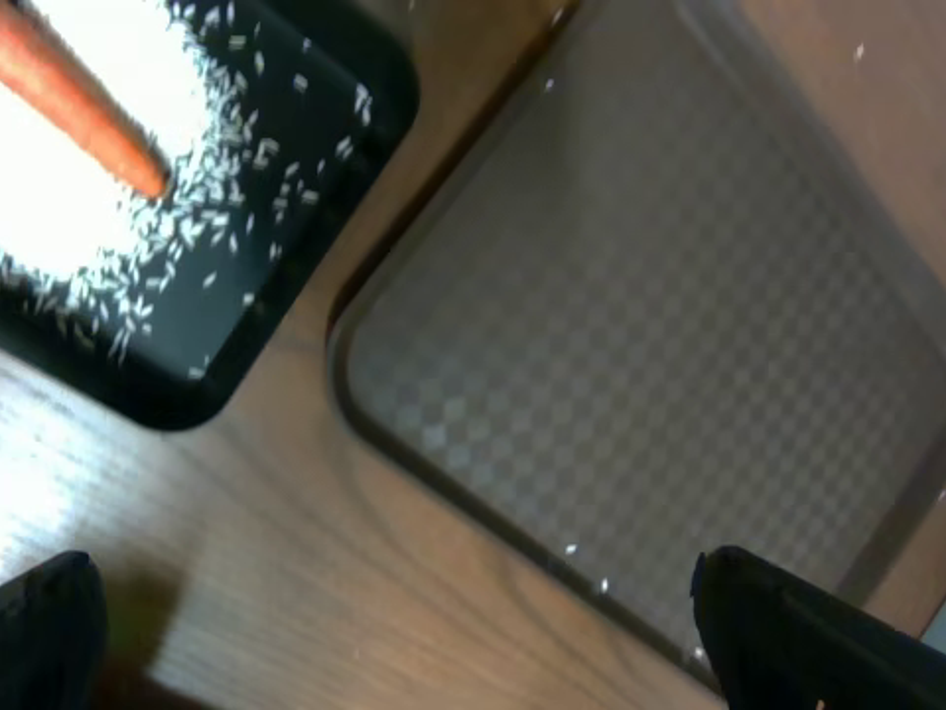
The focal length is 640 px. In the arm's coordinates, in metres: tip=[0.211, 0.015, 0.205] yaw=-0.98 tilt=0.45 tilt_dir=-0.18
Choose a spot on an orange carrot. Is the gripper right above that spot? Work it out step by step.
Orange carrot: pixel (36, 89)
Where the gripper would land: (248, 372)
Offset right in the image ≈ -0.076 m
Offset up in the image ≈ 0.113 m
Image right, in the arm's axes = (cos(yaw), sin(yaw)) = (cos(-0.98), sin(-0.98)) = (0.557, -0.830)
Image up, in the arm's axes = (-sin(yaw), cos(yaw)) = (0.830, 0.557)
Move = offset right × image right + offset up × image up = -0.076 × (0.557, -0.830) + 0.113 × (0.830, 0.557) = (0.051, 0.126) m
Goal = tip + move = (0.211, 0.015) + (0.051, 0.126) = (0.262, 0.141) m
Length of the move = √(0.051² + 0.126²) = 0.136 m
Lined up (within 0.02 m)? 0.136 ≥ 0.02, so no
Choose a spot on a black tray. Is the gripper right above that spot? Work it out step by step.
Black tray: pixel (322, 119)
Where the gripper would land: (248, 372)
Offset right in the image ≈ 0.037 m
Offset up in the image ≈ 0.114 m
Image right, in the arm's axes = (cos(yaw), sin(yaw)) = (cos(-0.98), sin(-0.98)) = (0.557, -0.830)
Image up, in the arm's axes = (-sin(yaw), cos(yaw)) = (0.830, 0.557)
Move = offset right × image right + offset up × image up = 0.037 × (0.557, -0.830) + 0.114 × (0.830, 0.557) = (0.115, 0.033) m
Goal = tip + move = (0.211, 0.015) + (0.115, 0.033) = (0.326, 0.048) m
Length of the move = √(0.115² + 0.033²) = 0.120 m
Lined up (within 0.02 m)? 0.120 ≥ 0.02, so no
